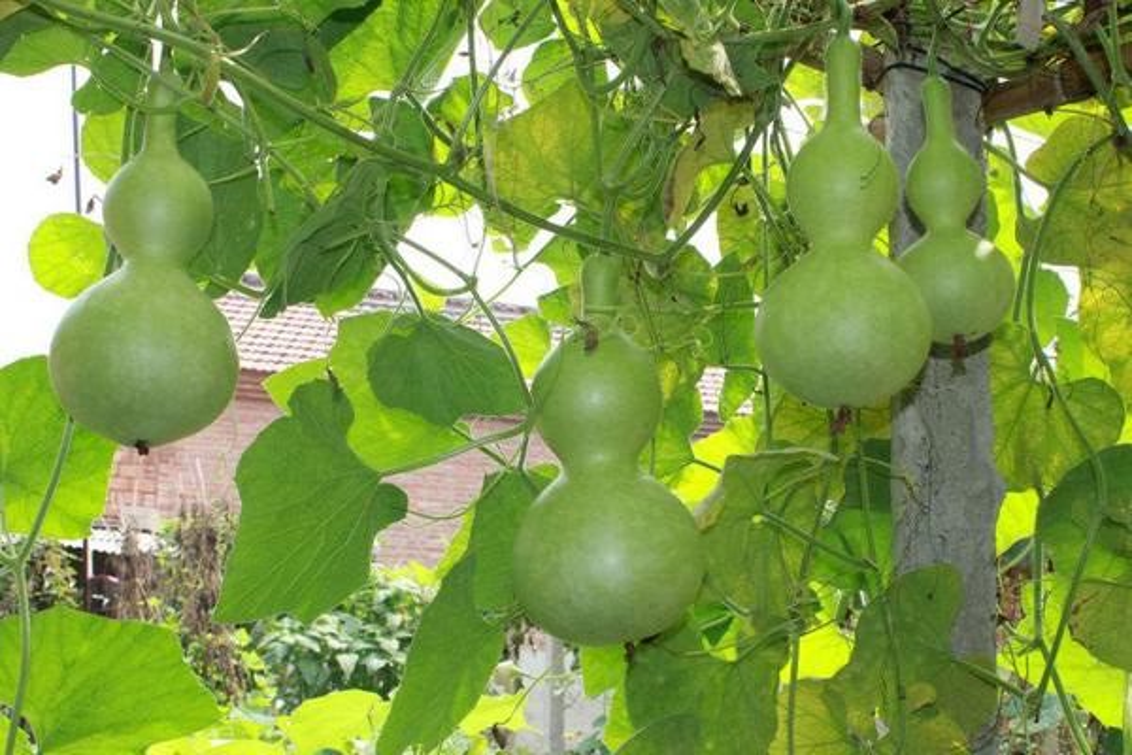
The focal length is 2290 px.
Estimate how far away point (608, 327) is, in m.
1.611
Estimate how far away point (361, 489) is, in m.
1.814
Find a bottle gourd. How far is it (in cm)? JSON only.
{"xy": [604, 489], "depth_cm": 150.3}
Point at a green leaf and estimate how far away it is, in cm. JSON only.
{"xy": [304, 514], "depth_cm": 178.8}
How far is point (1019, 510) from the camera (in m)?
2.343
